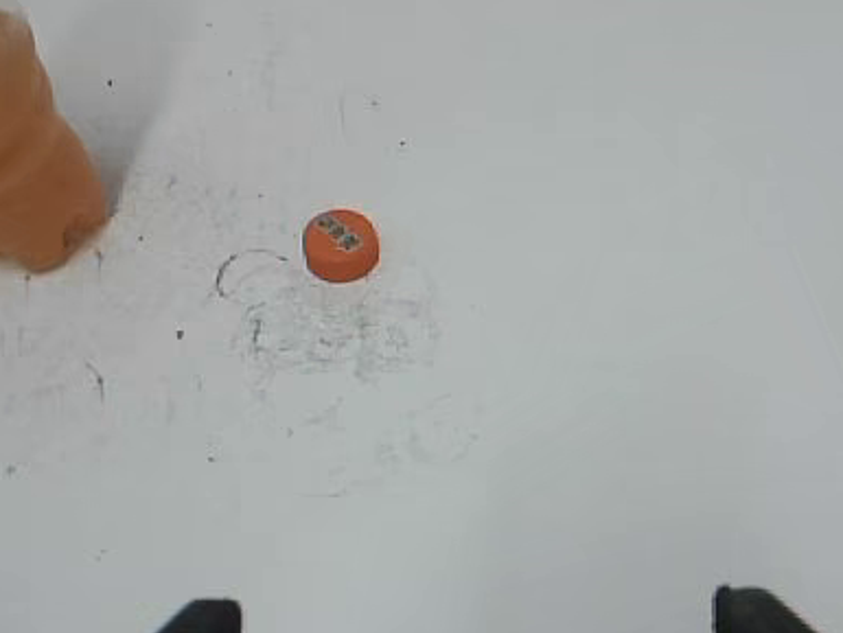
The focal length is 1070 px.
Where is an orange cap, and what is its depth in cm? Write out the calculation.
Location: (342, 239)
Endpoints: (305, 247), (379, 247)
Size in the image = 379 - 305 = 74 px
Physical size ~ 2.9 cm
Depth = focal length * physical size / size in the image = 1070 * 2.9 / 74 = 41.9 cm
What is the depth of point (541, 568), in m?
0.356
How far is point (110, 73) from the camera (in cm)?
48.7
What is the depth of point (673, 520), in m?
0.365
